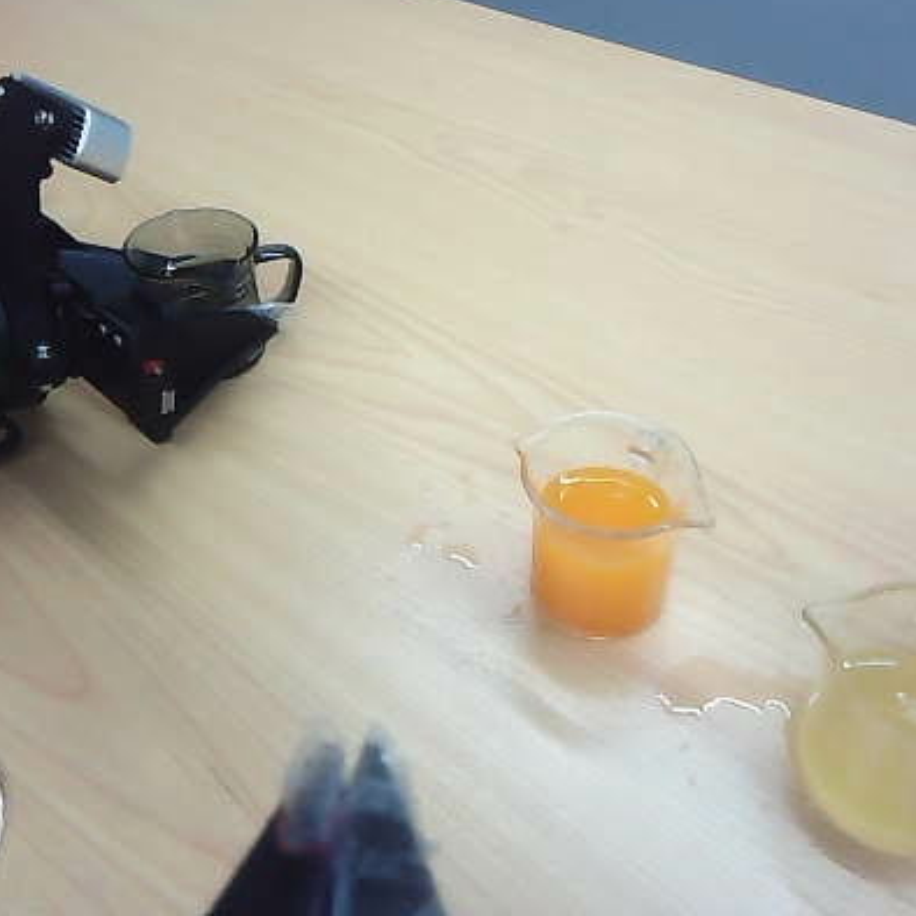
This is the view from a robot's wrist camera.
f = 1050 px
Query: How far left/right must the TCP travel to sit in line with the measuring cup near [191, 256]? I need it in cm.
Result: left: 10.9 cm
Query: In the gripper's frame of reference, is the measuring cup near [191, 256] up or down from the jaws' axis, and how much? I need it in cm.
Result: down: 12.0 cm
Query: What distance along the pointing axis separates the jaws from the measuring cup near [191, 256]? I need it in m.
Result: 0.344 m
